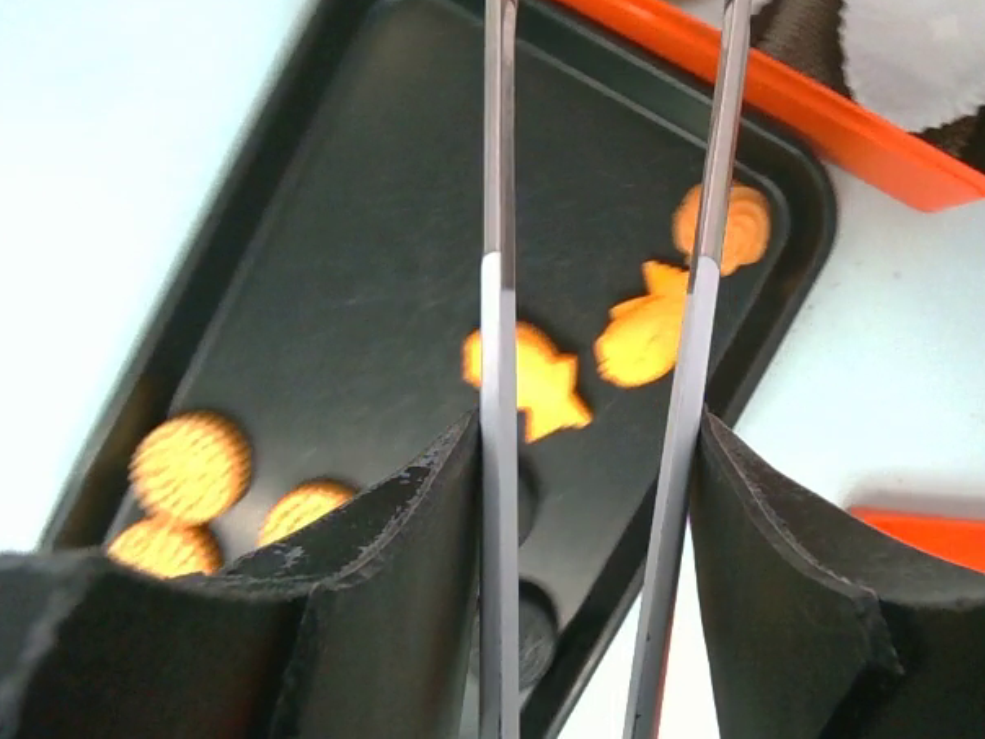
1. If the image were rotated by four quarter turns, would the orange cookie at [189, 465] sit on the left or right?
Left.
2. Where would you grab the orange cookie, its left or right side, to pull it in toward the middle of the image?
Right.
